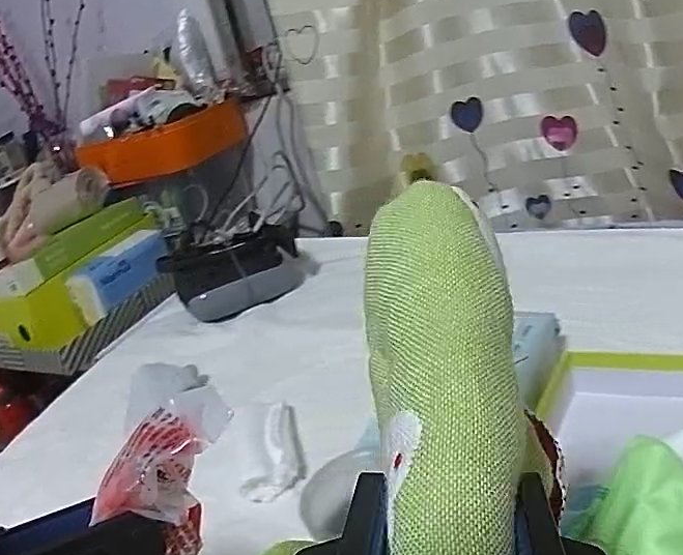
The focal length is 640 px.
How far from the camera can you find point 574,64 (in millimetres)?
768

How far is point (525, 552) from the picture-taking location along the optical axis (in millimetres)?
88

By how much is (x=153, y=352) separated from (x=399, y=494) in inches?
24.94

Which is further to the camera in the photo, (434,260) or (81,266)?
(81,266)

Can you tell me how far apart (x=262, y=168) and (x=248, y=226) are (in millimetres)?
333

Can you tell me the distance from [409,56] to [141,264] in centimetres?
45.0

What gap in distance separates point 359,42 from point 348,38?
0.056 ft

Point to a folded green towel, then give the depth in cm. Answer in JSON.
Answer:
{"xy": [447, 406], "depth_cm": 10.7}

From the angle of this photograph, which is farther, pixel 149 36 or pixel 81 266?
pixel 149 36

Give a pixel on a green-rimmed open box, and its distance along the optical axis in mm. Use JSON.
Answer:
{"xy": [664, 370], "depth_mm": 370}

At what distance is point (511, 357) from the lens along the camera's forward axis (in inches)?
4.74

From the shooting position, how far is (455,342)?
4.60 inches

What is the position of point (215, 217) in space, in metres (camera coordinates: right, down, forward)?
(-0.218, -0.103, 1.079)

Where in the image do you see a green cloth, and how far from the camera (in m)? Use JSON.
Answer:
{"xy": [654, 509], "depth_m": 0.238}

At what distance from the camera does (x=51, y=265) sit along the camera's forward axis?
31.27 inches

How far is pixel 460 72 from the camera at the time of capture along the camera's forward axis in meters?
0.796

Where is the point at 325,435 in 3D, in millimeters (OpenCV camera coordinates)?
(-13, 116, 462)

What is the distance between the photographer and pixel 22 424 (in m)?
1.215

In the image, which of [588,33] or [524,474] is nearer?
[524,474]

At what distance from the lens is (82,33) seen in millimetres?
1124
